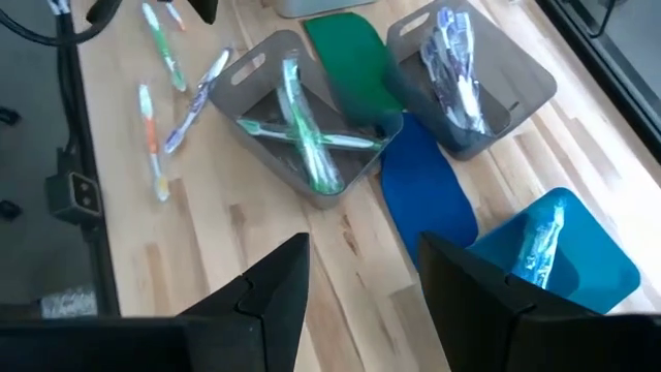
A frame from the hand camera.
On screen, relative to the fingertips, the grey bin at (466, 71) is higher.
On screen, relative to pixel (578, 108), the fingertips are lower.
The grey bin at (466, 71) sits 14.8in from the gripper's fingertips.
